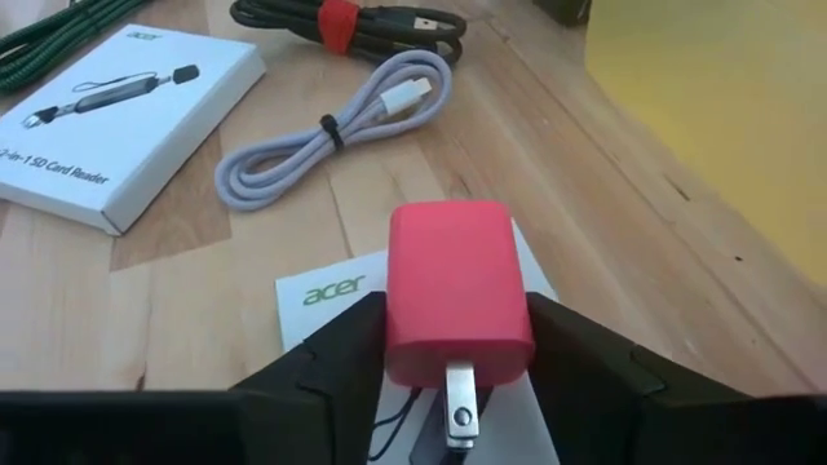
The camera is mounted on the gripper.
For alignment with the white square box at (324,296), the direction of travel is left.
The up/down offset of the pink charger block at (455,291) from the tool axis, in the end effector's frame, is 0.011m up.
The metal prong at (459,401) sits 0.026m from the gripper's fingertips.
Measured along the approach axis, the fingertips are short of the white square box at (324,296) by 0.021m.
